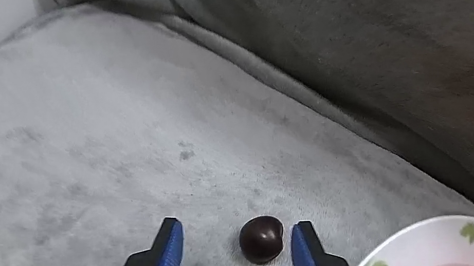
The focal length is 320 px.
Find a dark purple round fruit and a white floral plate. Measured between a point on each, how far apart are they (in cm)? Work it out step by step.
Dark purple round fruit: at (261, 235), depth ~ 15.5 cm
White floral plate: at (472, 251), depth ~ 13.8 cm
Difference in the image plane ~ 12.6 cm
Depth difference = 15.5 - 13.8 = 1.7 cm
Distance = sqrt(difference in the image plane**2 + depth difference**2) = sqrt(12.6**2 + 1.7**2) = 12.7 cm
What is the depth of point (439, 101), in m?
0.157
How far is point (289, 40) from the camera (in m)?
0.218
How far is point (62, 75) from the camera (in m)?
0.259
